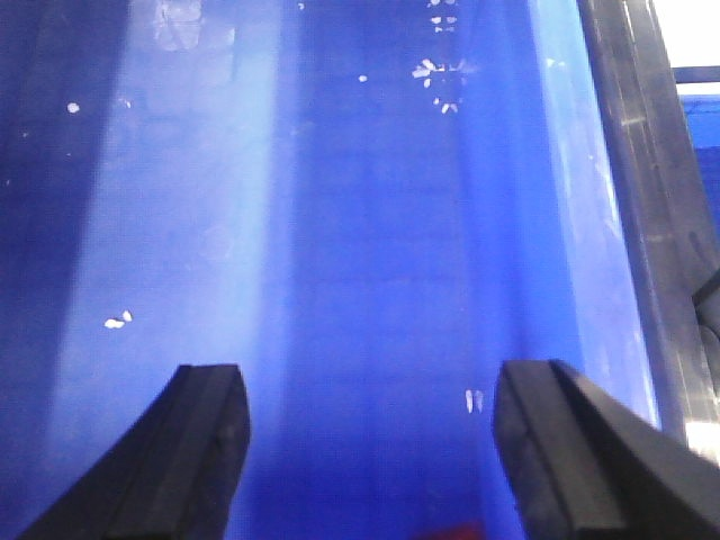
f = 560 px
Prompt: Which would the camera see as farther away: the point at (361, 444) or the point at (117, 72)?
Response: the point at (117, 72)

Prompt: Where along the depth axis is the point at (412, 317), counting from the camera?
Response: 33.5 centimetres

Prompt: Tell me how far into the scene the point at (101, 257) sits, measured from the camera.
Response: 35.6 centimetres

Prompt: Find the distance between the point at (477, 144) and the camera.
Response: 38.3 centimetres

